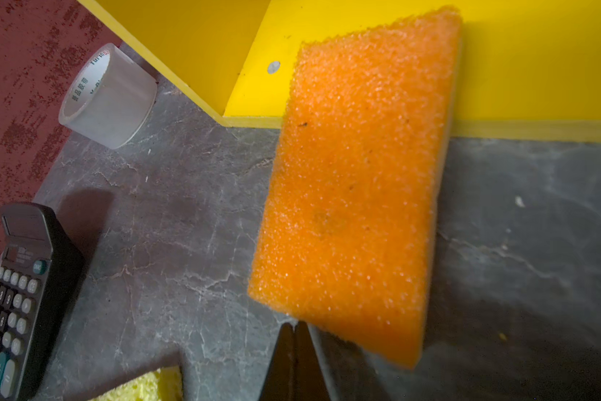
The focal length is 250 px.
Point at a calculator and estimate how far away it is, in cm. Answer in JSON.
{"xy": [31, 286], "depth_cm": 19.8}
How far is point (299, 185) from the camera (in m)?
0.105
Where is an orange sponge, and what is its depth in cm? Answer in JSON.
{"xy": [341, 272], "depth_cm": 8.7}
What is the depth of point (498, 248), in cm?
8.8
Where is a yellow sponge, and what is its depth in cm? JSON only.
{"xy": [147, 399], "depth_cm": 12.0}
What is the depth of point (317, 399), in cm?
6.1
